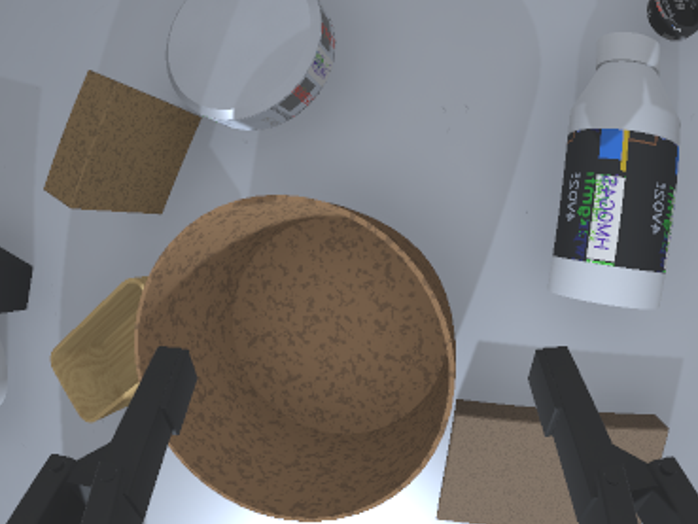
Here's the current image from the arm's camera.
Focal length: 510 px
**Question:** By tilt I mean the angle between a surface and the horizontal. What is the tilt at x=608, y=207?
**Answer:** About 25°

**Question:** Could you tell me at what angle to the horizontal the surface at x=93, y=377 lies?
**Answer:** About 90°

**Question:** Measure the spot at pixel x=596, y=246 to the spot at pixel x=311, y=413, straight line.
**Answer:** About 0.159 m

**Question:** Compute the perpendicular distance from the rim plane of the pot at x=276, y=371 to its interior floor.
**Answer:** About 0.078 m

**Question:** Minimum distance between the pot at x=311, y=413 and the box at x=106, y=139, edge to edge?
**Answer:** About 0.058 m

